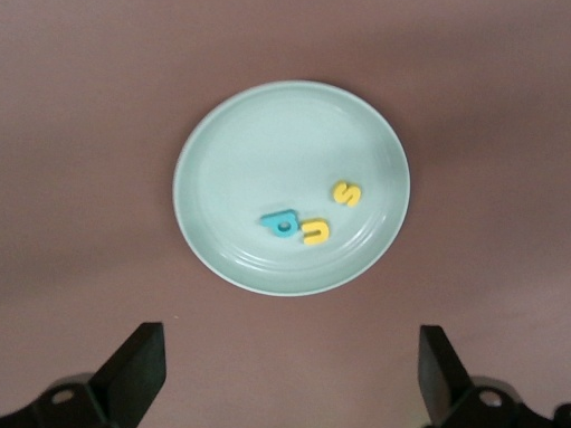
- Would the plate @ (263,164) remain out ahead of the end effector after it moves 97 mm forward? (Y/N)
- Y
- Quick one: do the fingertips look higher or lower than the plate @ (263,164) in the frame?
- lower
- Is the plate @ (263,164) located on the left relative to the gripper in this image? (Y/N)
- Y
